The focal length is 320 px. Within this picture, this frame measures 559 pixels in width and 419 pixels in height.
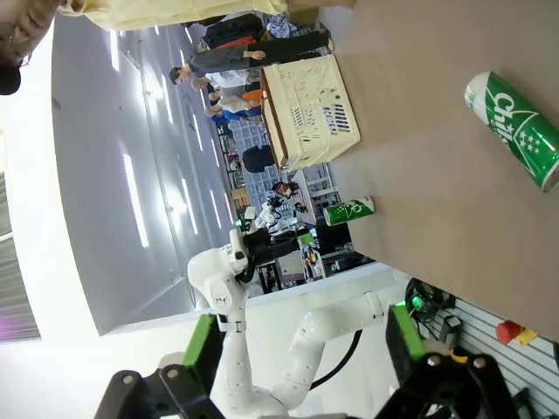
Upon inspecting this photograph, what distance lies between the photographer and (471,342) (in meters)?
0.64

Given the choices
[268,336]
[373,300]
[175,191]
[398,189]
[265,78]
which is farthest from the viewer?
[175,191]

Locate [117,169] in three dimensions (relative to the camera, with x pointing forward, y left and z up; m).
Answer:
(3.069, 1.792, 0.503)

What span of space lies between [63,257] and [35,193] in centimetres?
59.1

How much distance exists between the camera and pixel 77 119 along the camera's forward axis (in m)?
2.43

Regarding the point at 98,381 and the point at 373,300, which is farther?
the point at 98,381

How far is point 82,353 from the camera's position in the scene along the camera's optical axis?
203.7cm

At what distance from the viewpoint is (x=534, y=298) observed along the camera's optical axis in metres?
0.27

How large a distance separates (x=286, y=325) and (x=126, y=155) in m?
2.70

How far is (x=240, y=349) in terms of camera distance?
2.613 ft

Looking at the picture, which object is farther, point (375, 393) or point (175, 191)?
point (175, 191)

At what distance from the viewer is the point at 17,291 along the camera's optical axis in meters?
2.03

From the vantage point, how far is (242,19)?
3478 millimetres

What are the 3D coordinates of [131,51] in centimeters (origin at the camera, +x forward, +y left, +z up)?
(395.2, 230.2, 248.5)

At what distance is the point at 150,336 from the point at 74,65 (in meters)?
2.66

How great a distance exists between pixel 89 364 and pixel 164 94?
417.9 cm

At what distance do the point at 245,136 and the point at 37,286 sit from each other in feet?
14.02

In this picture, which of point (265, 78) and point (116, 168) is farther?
point (116, 168)

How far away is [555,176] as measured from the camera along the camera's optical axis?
18.8 centimetres

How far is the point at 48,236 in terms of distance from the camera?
202.6cm

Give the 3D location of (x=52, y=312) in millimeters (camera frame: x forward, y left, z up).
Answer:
(2032, 1901, -794)

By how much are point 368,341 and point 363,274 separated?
0.49 meters

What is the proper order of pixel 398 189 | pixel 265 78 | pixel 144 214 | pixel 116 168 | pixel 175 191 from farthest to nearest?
pixel 175 191
pixel 144 214
pixel 116 168
pixel 265 78
pixel 398 189
